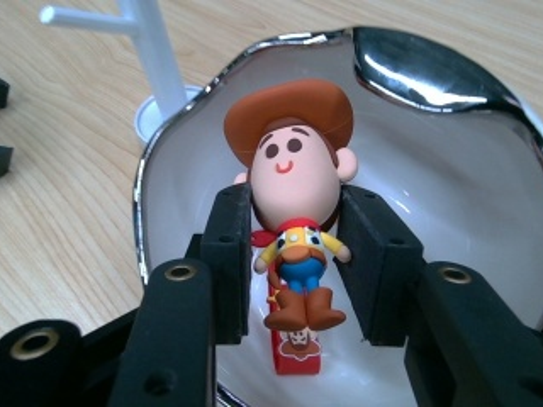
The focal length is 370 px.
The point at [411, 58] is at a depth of 10 centimeters.
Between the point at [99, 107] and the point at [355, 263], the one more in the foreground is the point at [355, 263].
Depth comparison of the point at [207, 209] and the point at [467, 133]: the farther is the point at [207, 209].
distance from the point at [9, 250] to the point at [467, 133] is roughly 24 centimeters
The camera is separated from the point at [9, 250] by 22 centimeters.
